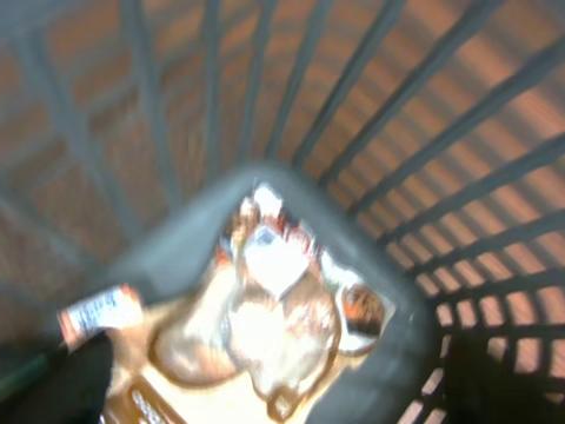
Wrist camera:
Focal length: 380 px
Tell me how wide the white printed label at 276,258 is.
A) 1.1 cm
B) 10.5 cm
C) 5.0 cm
D) 2.3 cm
C
